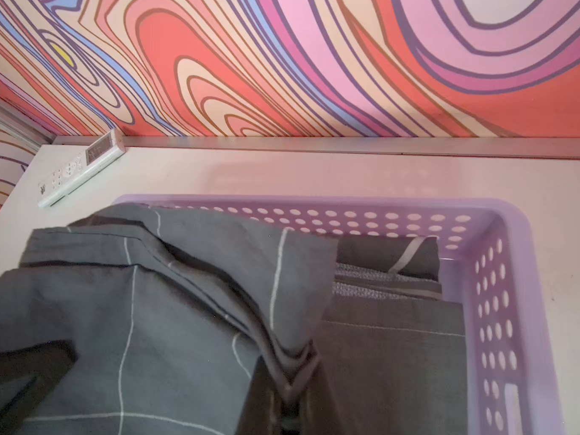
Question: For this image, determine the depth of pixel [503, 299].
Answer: ~16.3 cm

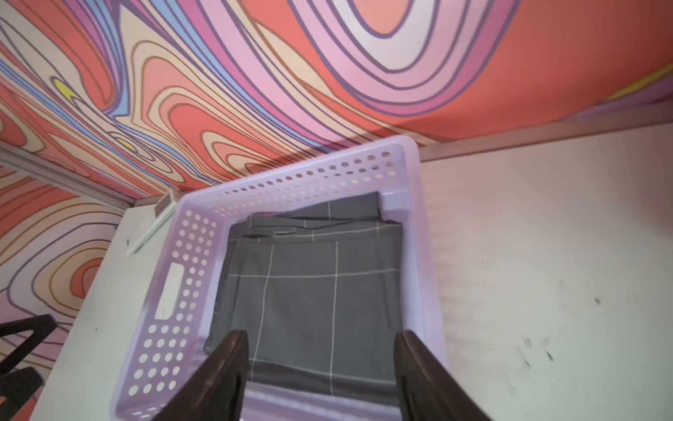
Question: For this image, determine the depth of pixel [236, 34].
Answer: ~24.2 cm

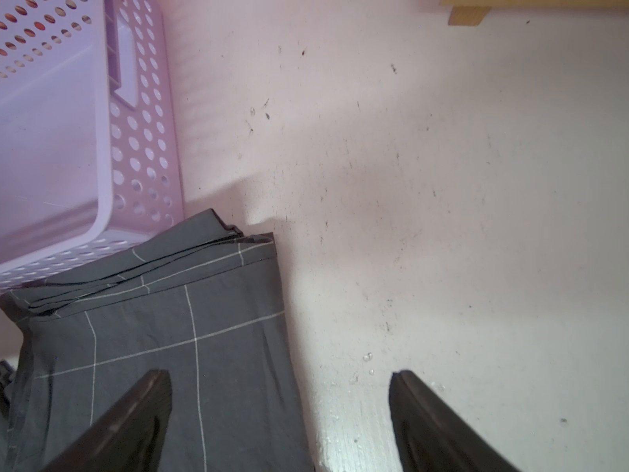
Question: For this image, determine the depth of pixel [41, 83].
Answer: ~27.6 cm

